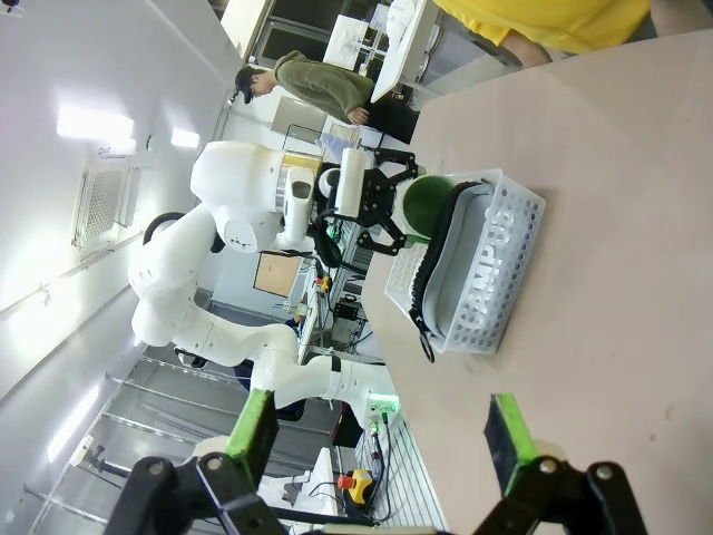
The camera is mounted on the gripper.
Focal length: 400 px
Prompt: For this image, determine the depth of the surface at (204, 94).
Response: It's 379.4 centimeters away.

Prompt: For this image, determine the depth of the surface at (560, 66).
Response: It's 42.9 centimeters away.

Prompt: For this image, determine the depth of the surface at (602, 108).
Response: It's 34.6 centimeters away.

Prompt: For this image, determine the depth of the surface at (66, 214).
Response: It's 200.1 centimeters away.

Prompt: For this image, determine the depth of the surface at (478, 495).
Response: It's 39.2 centimeters away.

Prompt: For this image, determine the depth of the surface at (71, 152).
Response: It's 187.2 centimeters away.

